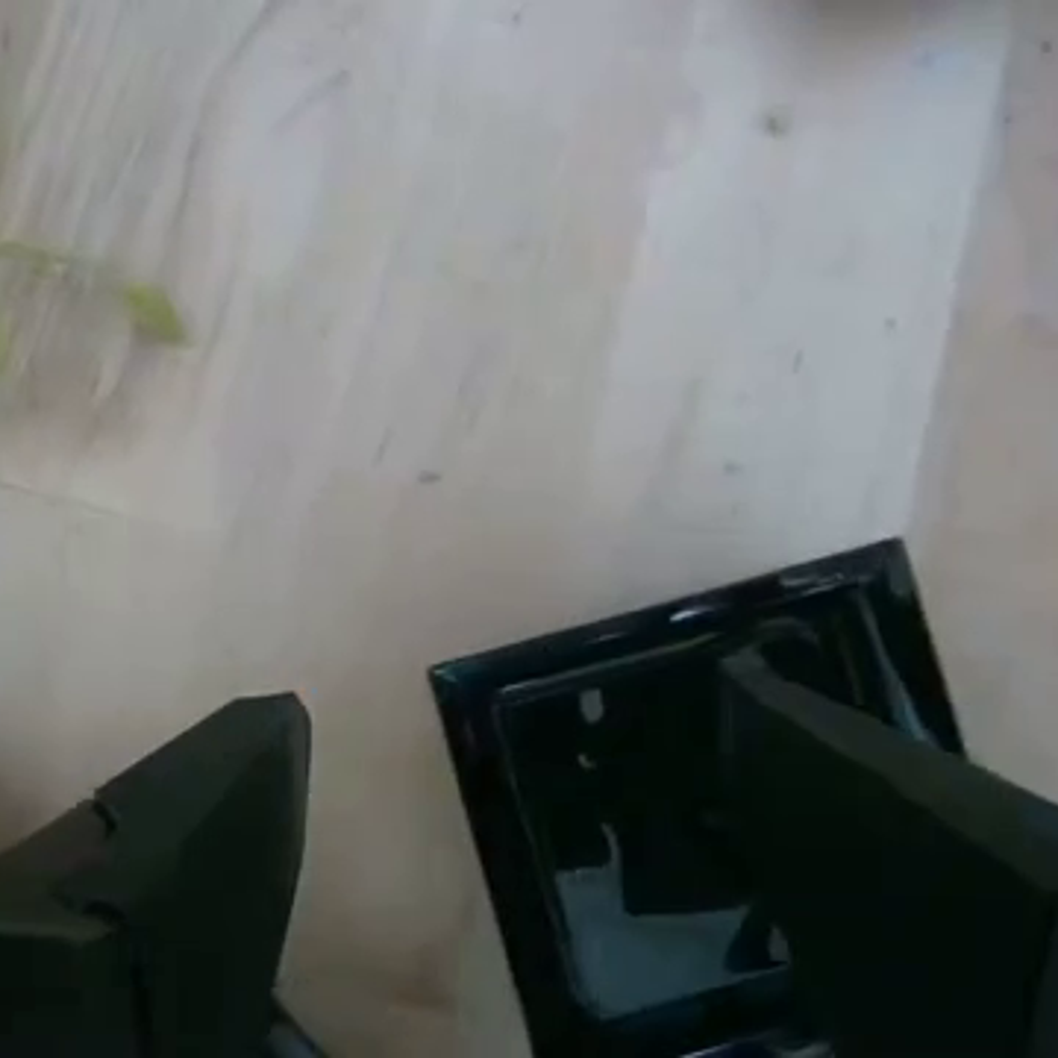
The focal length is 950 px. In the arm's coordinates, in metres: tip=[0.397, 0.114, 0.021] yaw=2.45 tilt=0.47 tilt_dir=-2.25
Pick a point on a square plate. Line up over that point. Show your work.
Square plate: at (618, 771)
Where the gripper would land: (503, 702)
Offset right in the image ≈ 0.013 m
Offset up in the image ≈ -0.008 m
Image right, in the arm's axes = (cos(yaw), sin(yaw)) = (cos(2.45), sin(2.45)) = (-0.770, 0.638)
Image up, in the arm's axes = (-sin(yaw), cos(yaw)) = (-0.638, -0.770)
Move = offset right · image right + offset up · image up = 0.013 · (-0.770, 0.638) + (-0.008) · (-0.638, -0.770) = (-0.005, 0.014) m
New position = tip + move = (0.397, 0.114) + (-0.005, 0.014) = (0.392, 0.128) m
Distance to move = √((-0.005)² + 0.014²) = 0.015 m
Already lined up (within 0.02 m)? 0.015 < 0.02, so yes
